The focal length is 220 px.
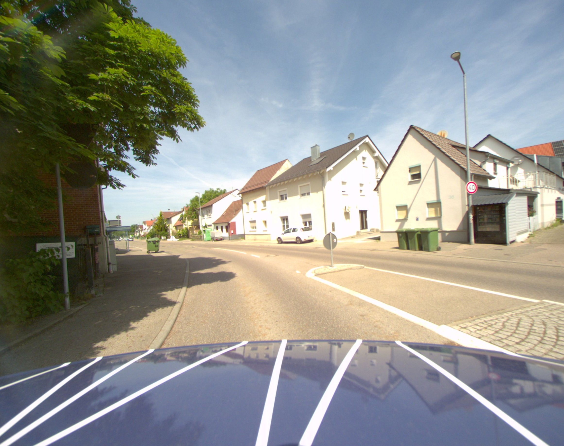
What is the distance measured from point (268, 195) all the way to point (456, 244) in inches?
710

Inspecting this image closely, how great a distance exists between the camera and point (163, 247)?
2960 cm

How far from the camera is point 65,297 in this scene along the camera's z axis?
16.8ft

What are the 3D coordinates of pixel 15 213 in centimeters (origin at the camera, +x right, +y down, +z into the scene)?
(-499, -17, 422)

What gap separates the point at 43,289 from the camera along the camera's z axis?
4.39m

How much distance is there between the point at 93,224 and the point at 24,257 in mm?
4219

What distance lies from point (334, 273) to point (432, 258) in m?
5.06

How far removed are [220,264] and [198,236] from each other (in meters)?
34.5

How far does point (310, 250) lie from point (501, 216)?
9.82m

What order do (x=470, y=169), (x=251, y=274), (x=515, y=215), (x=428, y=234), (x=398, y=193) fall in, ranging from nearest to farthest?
1. (x=251, y=274)
2. (x=428, y=234)
3. (x=515, y=215)
4. (x=470, y=169)
5. (x=398, y=193)

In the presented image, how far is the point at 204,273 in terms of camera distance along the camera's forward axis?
30.9ft

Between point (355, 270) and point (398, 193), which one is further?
point (398, 193)

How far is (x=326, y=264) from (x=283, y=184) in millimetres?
14573

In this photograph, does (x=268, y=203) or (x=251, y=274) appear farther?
(x=268, y=203)

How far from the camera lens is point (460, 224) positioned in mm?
11745

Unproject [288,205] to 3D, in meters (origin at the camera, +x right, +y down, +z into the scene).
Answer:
(0.68, -1.75, 22.68)

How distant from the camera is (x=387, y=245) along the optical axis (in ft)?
45.6

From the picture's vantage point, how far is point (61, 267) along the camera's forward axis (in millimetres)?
5142

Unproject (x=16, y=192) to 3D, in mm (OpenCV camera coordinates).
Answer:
(-4479, -506, 3819)

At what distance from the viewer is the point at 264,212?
26.2 meters

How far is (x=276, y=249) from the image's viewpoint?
16.9 metres

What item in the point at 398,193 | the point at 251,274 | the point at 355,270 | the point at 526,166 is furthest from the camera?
the point at 526,166
